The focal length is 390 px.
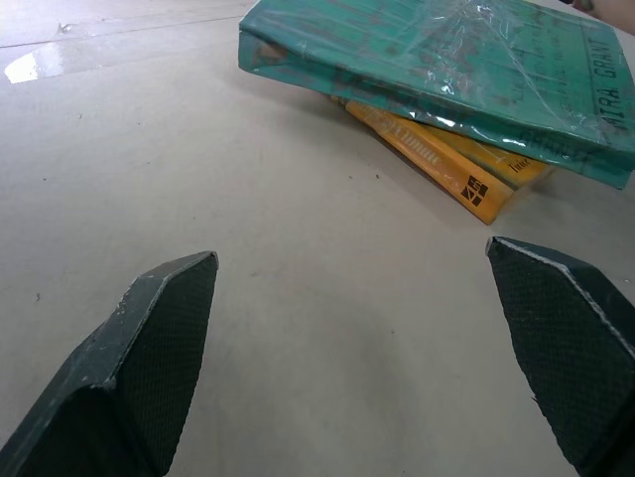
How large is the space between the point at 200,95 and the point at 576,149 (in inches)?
7.78

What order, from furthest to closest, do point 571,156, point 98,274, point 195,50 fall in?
point 195,50, point 571,156, point 98,274

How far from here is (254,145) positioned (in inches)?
7.93

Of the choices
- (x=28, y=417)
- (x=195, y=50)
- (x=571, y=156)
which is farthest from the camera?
(x=195, y=50)

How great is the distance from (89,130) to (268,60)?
0.311 feet

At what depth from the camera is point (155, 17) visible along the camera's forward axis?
279 mm

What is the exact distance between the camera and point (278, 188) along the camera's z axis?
0.183 meters

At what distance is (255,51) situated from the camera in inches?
7.62

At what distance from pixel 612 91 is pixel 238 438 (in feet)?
0.808

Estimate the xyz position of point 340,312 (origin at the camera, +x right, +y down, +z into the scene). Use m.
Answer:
(0.009, 0.027, 0.146)

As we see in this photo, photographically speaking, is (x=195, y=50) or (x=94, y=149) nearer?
(x=94, y=149)

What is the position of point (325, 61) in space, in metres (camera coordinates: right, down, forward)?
(0.004, -0.086, 0.187)

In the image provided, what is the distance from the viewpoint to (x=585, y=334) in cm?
6.5

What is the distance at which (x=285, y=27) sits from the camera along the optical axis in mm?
193

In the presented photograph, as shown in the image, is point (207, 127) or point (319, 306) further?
point (207, 127)

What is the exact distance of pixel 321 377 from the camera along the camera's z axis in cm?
12.9

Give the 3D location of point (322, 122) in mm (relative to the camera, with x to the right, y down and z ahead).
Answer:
(3, -67, 223)

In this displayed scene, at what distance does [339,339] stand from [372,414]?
0.089 ft

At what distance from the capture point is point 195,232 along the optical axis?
159mm

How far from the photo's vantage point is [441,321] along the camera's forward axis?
0.487 feet

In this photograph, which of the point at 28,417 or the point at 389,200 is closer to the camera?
the point at 28,417

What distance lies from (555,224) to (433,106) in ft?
0.295

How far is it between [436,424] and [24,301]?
14.1 cm
